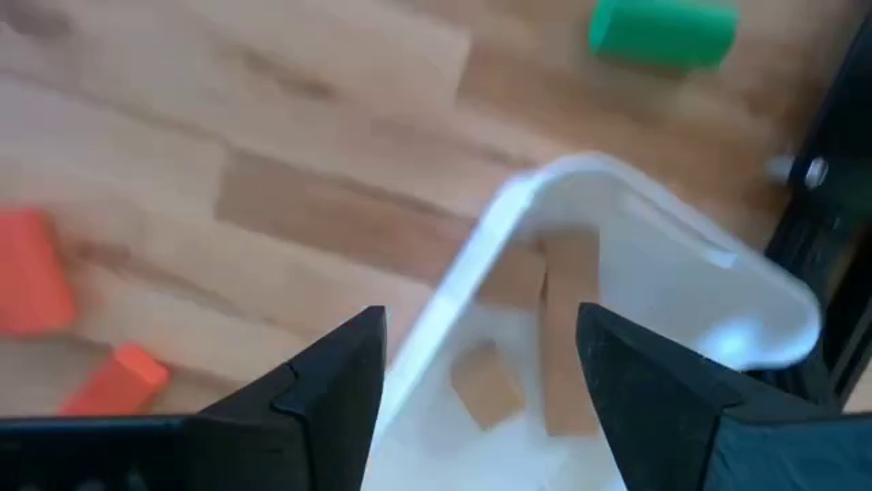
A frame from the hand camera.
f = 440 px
With respect to the fingers, the red-orange block at (29, 270) is located on the left.
Projected onto the approach axis, the distance from the fingertips to the red-orange block at (29, 270) comes to 0.10 m.
